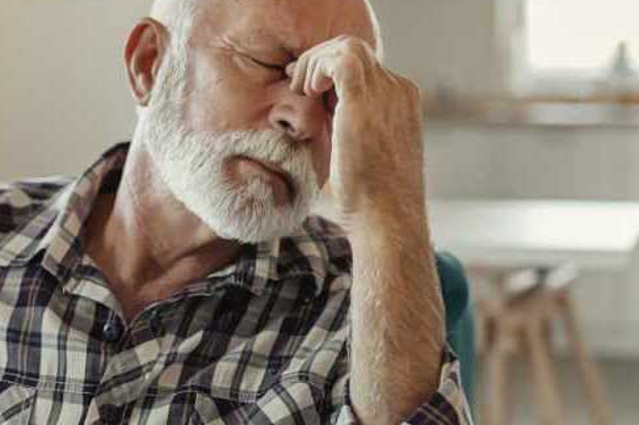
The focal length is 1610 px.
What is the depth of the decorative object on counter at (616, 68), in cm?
642.2
